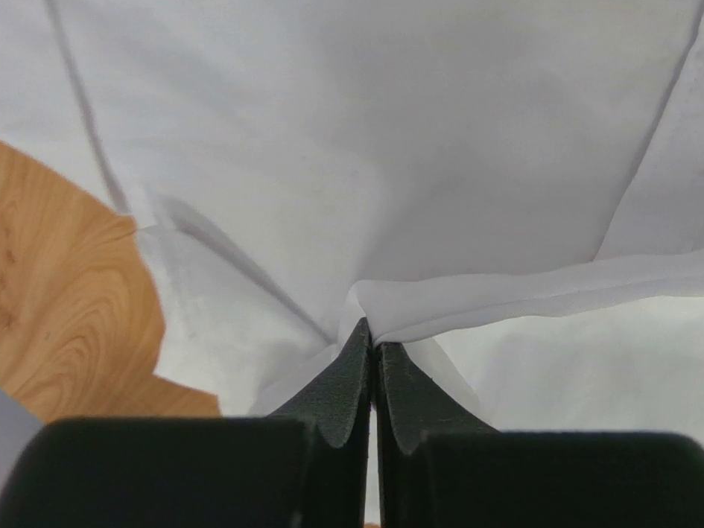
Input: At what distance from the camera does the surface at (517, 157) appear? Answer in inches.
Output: 6.5 in
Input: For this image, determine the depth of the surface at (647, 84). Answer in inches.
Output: 5.4 in
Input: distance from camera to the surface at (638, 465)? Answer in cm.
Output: 3.0 cm
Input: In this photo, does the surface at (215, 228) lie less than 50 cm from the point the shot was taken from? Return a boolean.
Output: True
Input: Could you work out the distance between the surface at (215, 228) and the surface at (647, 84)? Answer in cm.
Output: 18.3 cm
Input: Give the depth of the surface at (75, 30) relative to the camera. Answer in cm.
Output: 20.3 cm
